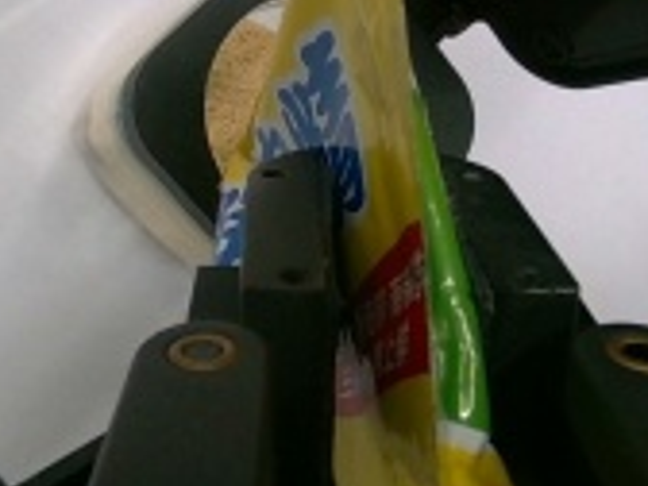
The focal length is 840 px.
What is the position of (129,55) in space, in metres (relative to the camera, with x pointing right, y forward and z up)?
(-0.061, 0.258, 0.059)

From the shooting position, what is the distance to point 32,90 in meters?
0.247

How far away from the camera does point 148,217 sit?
10.12 inches

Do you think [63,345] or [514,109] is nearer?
[63,345]

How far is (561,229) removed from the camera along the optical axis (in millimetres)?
336

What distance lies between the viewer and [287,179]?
0.108 meters

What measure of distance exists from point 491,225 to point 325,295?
0.022 m

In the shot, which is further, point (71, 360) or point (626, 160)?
point (626, 160)

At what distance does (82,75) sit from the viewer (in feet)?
0.830

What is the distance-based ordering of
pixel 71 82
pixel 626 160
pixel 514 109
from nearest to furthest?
1. pixel 71 82
2. pixel 514 109
3. pixel 626 160

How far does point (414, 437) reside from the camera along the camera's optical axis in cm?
8.3

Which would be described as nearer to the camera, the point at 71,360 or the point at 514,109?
the point at 71,360

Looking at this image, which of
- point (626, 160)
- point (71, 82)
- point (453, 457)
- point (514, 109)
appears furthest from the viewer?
point (626, 160)

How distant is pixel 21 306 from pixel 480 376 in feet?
0.657

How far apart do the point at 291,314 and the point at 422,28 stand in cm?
14.3

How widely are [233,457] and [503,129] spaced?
0.275 meters

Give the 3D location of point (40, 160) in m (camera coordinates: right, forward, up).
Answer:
(-0.086, 0.249, 0.025)

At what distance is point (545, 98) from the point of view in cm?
32.8

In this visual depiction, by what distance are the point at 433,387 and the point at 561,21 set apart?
13.5 cm

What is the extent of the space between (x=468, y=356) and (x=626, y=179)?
294mm

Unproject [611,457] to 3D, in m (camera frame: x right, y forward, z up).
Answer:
(0.023, 0.068, -0.017)

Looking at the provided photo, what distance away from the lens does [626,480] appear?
0.065 m

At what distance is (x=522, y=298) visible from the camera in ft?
0.271
